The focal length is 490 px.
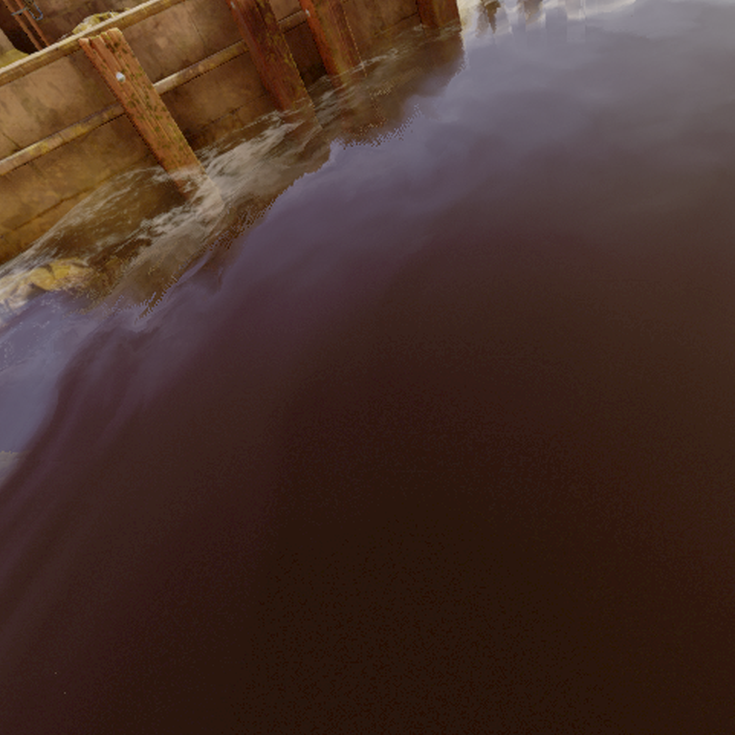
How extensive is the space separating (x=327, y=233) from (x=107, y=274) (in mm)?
2962

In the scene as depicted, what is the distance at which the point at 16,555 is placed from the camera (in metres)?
3.52

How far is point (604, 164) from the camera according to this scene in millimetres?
4663

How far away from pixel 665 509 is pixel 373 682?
1559 millimetres

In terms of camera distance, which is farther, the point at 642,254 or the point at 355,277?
the point at 355,277

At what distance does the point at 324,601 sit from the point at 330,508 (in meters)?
0.56

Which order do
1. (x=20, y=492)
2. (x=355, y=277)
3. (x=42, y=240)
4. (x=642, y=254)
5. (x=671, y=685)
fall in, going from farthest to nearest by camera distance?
(x=42, y=240), (x=355, y=277), (x=20, y=492), (x=642, y=254), (x=671, y=685)

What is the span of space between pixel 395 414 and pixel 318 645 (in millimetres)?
1463

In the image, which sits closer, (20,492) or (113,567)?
(113,567)

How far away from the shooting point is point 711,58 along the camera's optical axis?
5.49m

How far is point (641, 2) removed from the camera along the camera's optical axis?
26.2 ft

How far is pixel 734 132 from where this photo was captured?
4231 mm

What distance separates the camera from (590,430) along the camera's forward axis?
2.62 m

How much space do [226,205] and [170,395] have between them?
3730mm

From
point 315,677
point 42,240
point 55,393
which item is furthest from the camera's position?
point 42,240

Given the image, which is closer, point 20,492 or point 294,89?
point 20,492

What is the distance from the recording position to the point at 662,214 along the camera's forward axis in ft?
12.4

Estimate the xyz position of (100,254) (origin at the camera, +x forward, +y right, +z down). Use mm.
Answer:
(6705, -3414, -1437)

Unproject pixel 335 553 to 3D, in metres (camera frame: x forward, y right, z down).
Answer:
(2.68, -0.17, 1.04)

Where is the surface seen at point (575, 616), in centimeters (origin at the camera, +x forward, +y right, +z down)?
(199, 90, 108)

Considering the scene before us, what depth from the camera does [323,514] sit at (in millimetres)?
2912

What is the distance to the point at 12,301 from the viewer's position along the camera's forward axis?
6.01 metres

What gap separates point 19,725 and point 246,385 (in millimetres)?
2472
